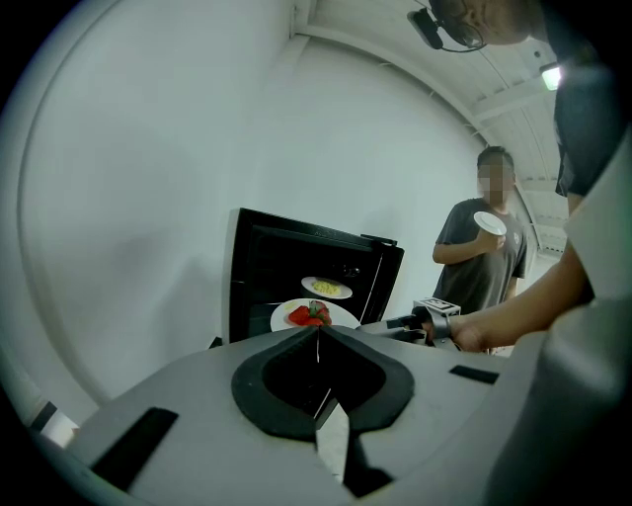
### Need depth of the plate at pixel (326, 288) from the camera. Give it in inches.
About 16.8 inches

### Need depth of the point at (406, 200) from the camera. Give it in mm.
About 1068 millimetres

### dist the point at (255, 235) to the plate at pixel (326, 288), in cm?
About 27.8 centimetres

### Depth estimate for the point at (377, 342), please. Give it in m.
About 0.078 metres

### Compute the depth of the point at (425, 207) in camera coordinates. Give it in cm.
About 111.3 centimetres

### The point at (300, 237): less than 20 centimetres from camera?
No

